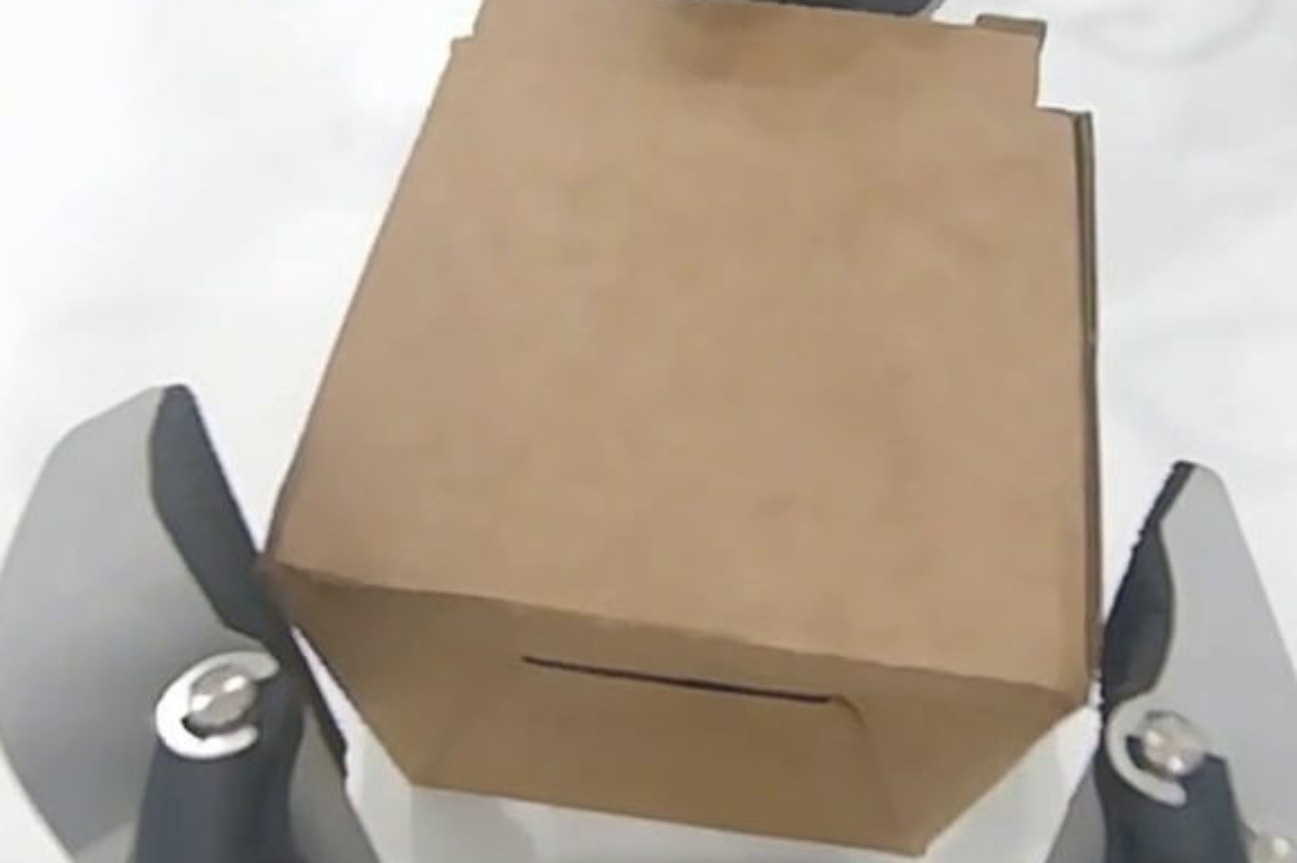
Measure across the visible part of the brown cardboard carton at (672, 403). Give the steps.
Real size ≈ 7.8 cm
Edges: (332, 362), (1093, 454)
Size in the image = √((1093 − 332)² + (454 − 362)²) = 767 px
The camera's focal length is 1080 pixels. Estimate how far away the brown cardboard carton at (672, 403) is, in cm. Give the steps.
Distance from the camera = focal length × real size / size in the image = 1080 × 7.8 / 767 = 11.0 cm
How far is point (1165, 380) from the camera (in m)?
0.215
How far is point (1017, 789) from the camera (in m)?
0.172
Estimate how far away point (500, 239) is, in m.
0.121
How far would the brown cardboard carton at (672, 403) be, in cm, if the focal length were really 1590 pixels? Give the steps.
Distance from the camera = focal length × real size / size in the image = 1590 × 7.8 / 767 = 16.2 cm
